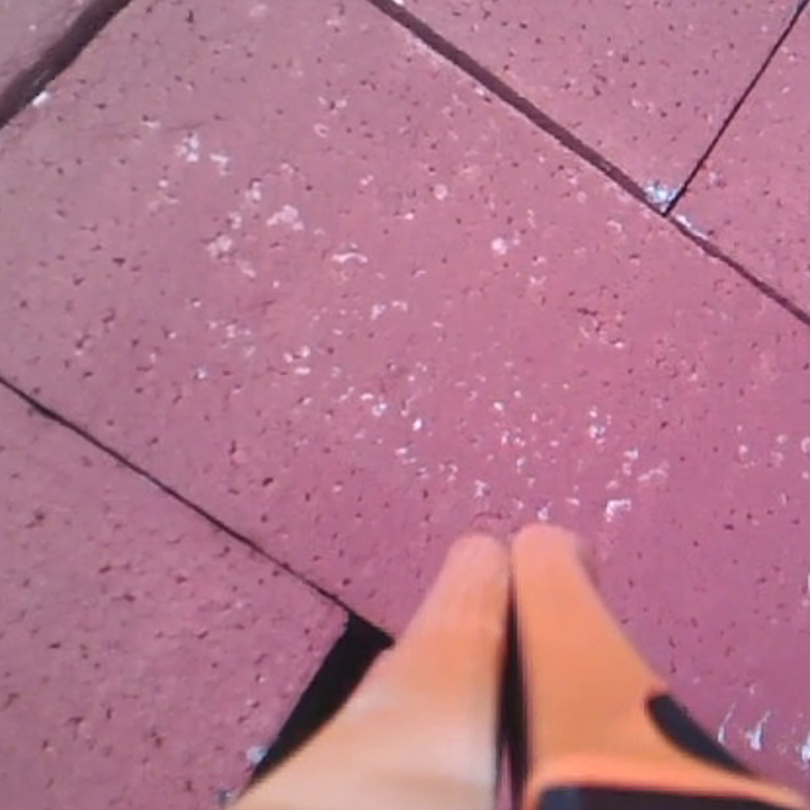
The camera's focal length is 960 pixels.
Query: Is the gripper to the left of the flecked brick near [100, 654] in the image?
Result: No
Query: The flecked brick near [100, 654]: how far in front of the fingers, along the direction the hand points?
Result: Roughly 50 millimetres
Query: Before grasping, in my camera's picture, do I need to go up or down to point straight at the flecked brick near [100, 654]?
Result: Down
